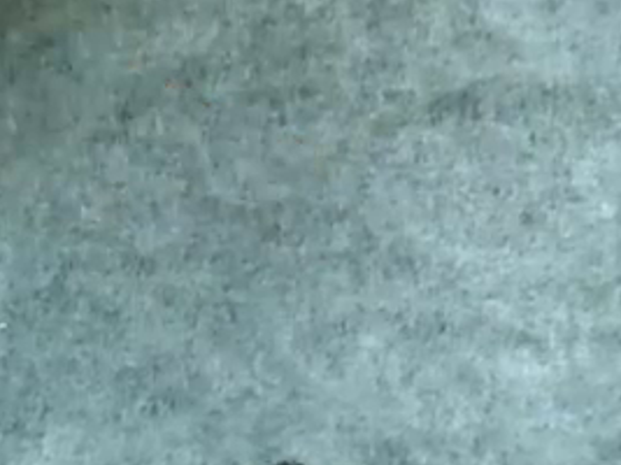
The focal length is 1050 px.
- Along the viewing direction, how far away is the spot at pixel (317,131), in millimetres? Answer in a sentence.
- The depth of the spot at pixel (317,131) is 171 millimetres.
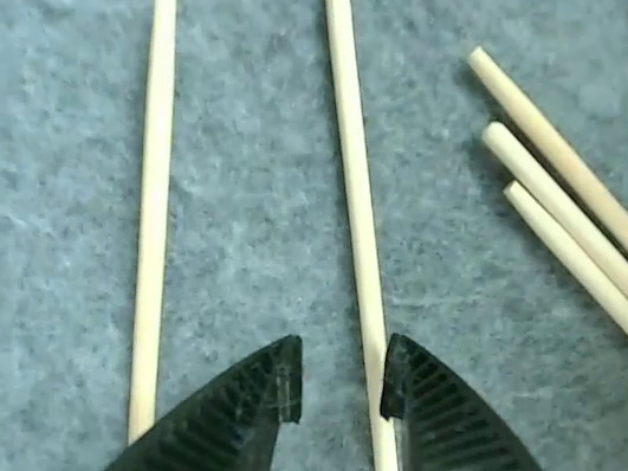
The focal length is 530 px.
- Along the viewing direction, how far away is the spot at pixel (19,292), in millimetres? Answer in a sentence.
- The depth of the spot at pixel (19,292) is 134 millimetres.
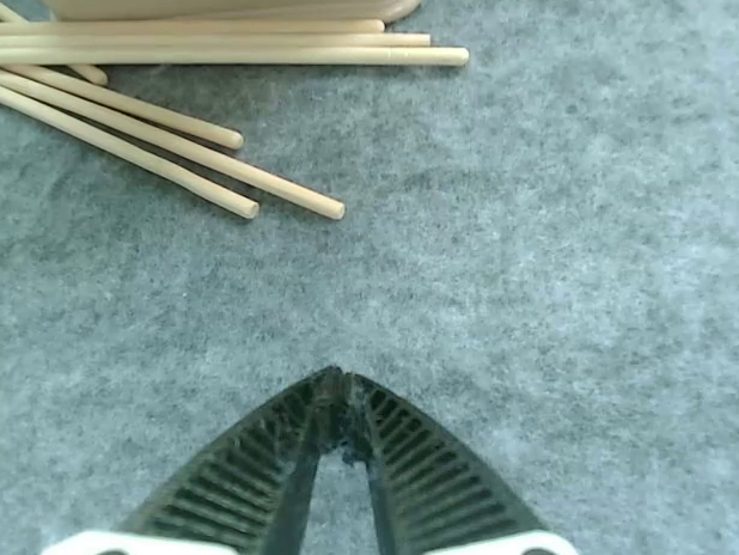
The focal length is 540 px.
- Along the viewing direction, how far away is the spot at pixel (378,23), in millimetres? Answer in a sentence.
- The depth of the spot at pixel (378,23) is 184 millimetres.
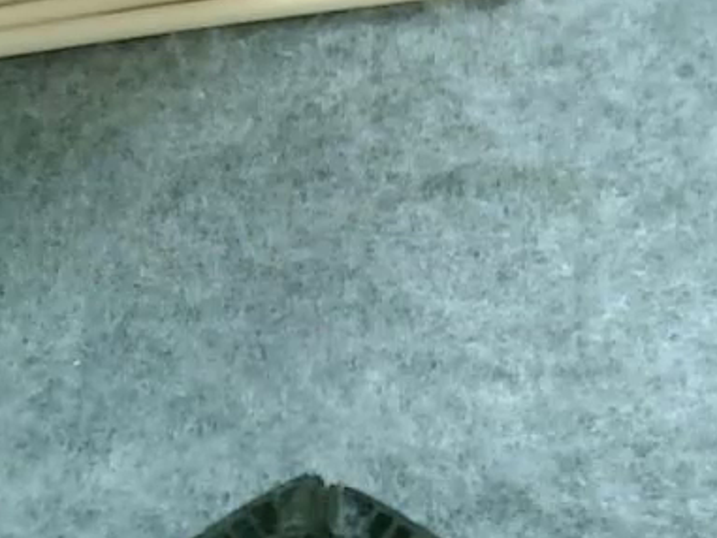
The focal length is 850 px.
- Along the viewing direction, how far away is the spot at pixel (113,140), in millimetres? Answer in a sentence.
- The depth of the spot at pixel (113,140) is 185 millimetres.
